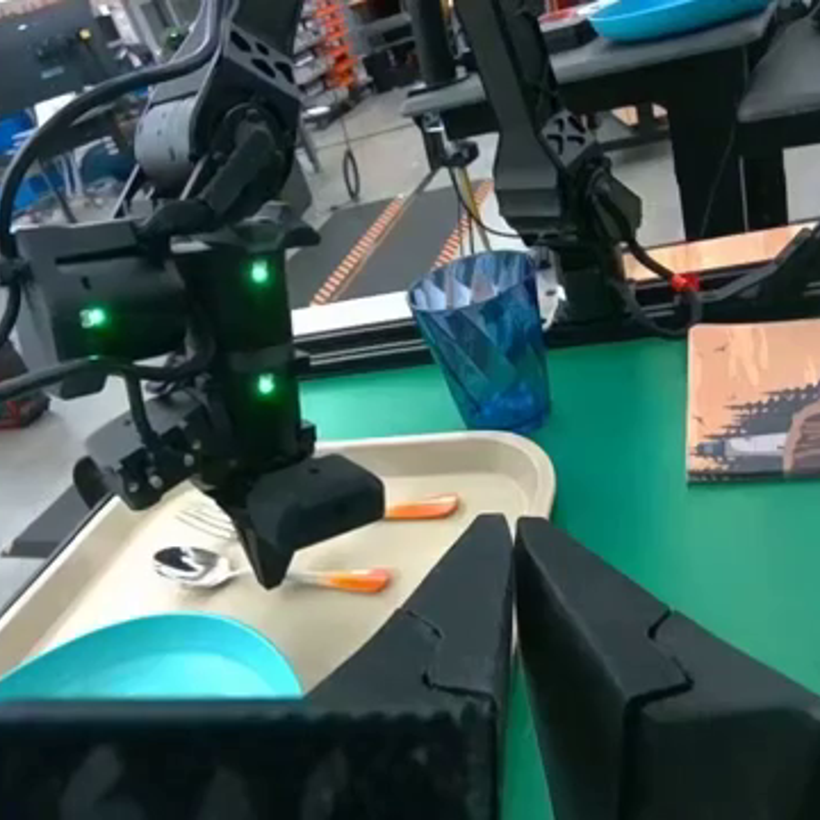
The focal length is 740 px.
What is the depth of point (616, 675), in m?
0.063
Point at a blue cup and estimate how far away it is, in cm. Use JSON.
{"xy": [472, 299], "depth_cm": 52.6}
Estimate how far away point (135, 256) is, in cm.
34.5
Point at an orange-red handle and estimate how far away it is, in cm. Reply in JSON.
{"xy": [365, 581], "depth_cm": 43.8}
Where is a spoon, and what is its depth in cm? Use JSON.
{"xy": [199, 568], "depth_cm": 50.4}
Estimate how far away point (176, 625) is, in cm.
41.1
